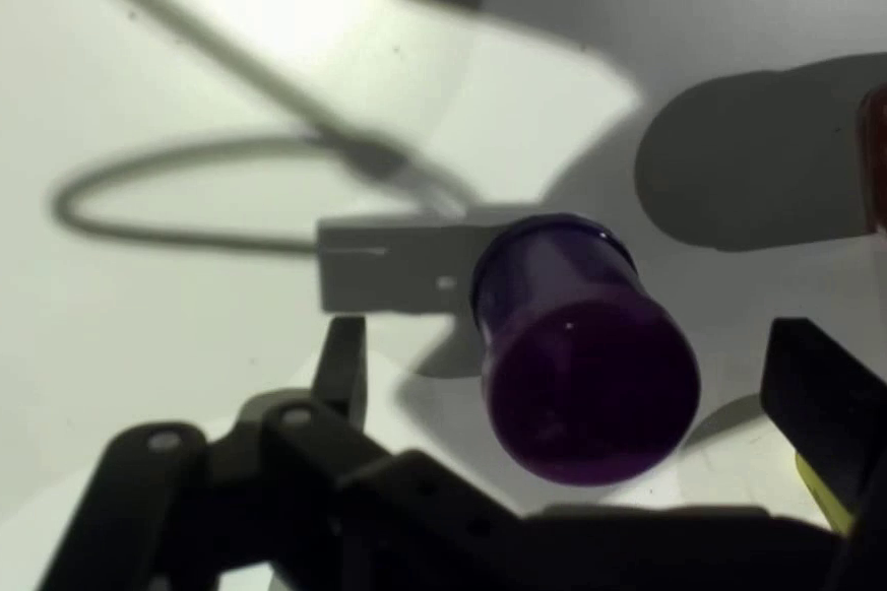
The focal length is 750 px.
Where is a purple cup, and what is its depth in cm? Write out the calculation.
Position in the image: (589, 360)
Opposite edges: (487, 408), (651, 300)
Apparent size = √((651 − 487)² + (408 − 300)²) = 196 px
True size ≈ 3.7 cm
Distance from the camera = focal length × true size / apparent size = 750 × 3.7 / 196 = 14.2 cm
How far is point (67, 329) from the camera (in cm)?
21.4
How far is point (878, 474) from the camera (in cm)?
9.4
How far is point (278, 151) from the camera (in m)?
0.194
